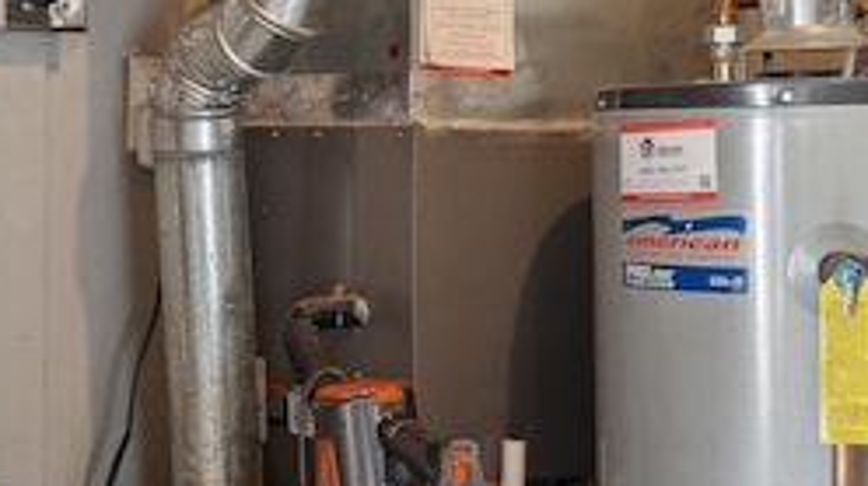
depth to the yellow warning tag at pixel (848, 358) (feet):
7.3
